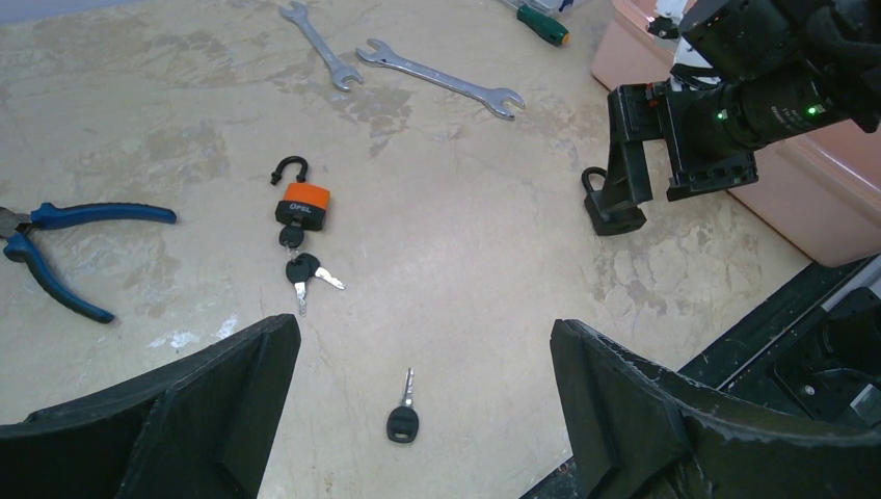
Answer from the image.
[request] Does the lock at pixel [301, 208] fall inside the right half of the frame?
A) yes
B) no
[reply] B)
[request] Which direction in the camera image, left or right, would you advise sending the gripper so it ends up farther from the lock?
A) right
B) left
[reply] A)
